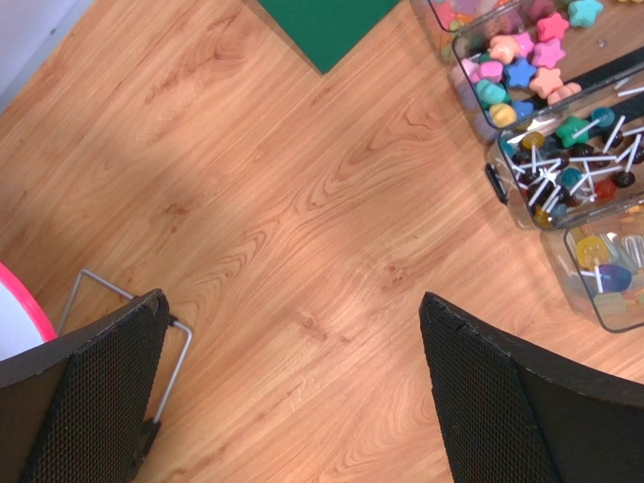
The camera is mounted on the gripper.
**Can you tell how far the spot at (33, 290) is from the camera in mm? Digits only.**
478

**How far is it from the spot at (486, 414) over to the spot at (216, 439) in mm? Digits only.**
397

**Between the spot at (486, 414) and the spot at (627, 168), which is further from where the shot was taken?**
spot at (627, 168)

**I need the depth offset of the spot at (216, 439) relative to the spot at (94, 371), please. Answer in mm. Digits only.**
339

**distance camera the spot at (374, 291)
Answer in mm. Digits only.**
398

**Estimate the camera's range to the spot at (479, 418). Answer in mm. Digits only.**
103

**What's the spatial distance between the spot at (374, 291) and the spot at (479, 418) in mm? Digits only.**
295

